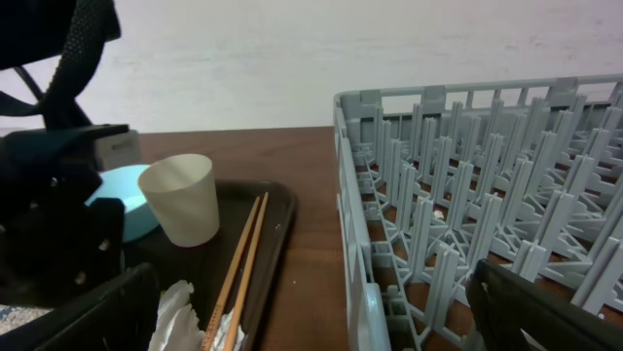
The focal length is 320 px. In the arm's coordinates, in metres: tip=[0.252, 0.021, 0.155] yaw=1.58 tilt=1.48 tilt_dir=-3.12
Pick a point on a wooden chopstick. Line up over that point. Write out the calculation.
Wooden chopstick: pixel (217, 313)
Going straight down, the gripper lands: below the image
Offset right in the image ≈ -0.094 m
Offset up in the image ≈ 0.109 m
Image right, in the arm's axes = (cos(yaw), sin(yaw)) = (cos(1.58), sin(1.58)) = (-0.009, 1.000)
Image up, in the arm's axes = (-sin(yaw), cos(yaw)) = (-1.000, -0.009)
Move = offset right × image right + offset up × image up = -0.094 × (-0.009, 1.000) + 0.109 × (-1.000, -0.009) = (-0.108, -0.095) m
Goal = tip + move = (0.252, 0.021) + (-0.108, -0.095) = (0.144, -0.074) m
Distance to move = √((-0.108)² + (-0.095)²) = 0.144 m
Lined up already (within 0.02 m)? 0.144 ≥ 0.02, so no
